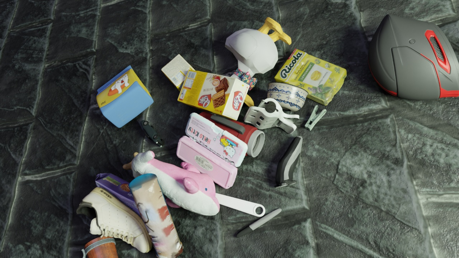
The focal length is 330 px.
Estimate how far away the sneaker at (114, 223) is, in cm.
89.9
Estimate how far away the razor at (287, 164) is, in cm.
88.7
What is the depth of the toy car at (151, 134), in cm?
105.7
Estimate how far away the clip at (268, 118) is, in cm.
92.5
